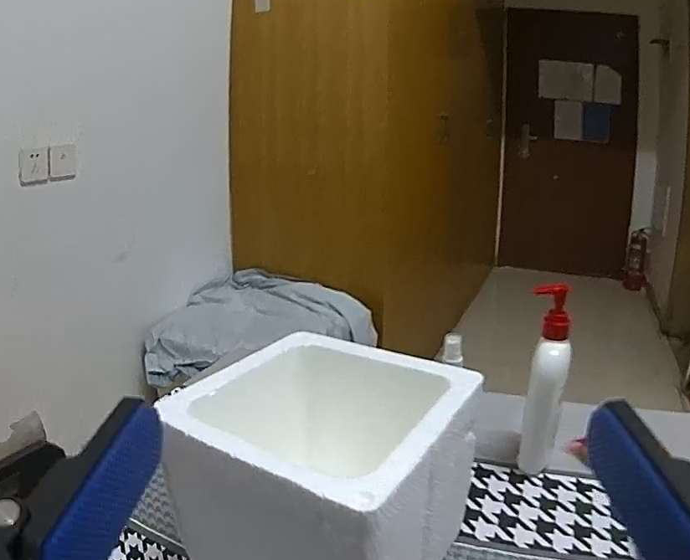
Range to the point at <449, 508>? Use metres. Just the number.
0.36
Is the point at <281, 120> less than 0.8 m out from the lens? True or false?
False
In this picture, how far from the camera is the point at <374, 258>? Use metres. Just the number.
1.64
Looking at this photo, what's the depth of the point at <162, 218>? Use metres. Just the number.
1.51
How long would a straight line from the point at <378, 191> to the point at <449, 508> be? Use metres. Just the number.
1.30
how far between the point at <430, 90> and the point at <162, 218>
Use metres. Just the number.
1.12
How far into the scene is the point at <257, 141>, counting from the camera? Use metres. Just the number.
1.71
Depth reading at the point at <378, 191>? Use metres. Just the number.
1.57
